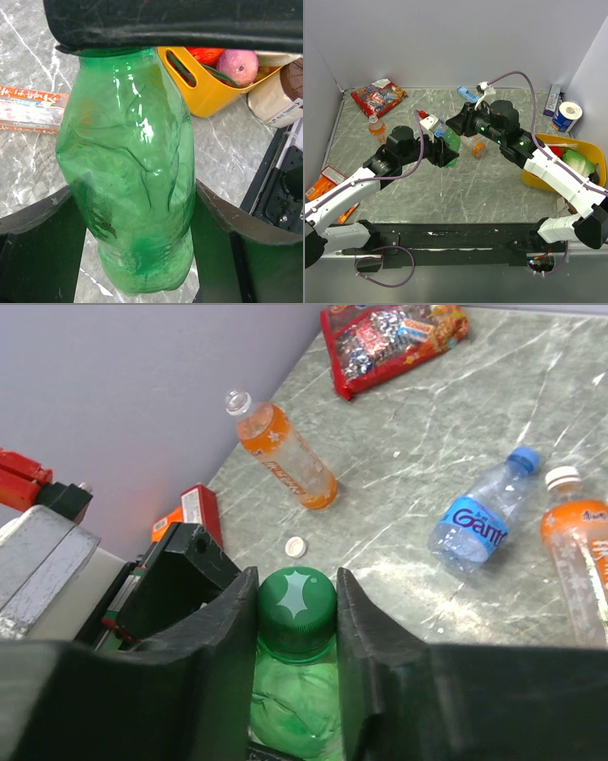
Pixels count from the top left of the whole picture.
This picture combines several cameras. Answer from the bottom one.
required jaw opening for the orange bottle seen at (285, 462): 5.6 centimetres
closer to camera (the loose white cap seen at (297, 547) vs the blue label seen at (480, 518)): the blue label
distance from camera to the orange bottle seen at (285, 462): 46.9 centimetres
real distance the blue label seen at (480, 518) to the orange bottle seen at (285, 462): 23.5 centimetres
